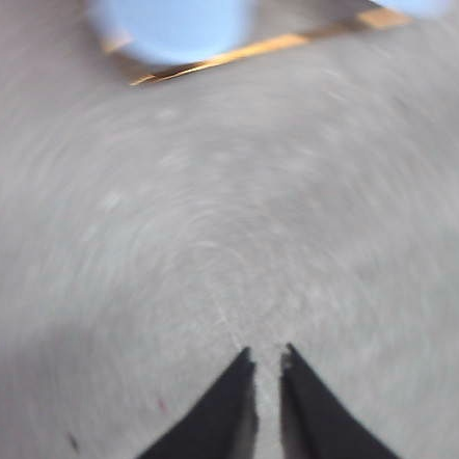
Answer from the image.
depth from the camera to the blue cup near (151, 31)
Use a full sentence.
The depth of the blue cup near (151, 31) is 25.1 centimeters.
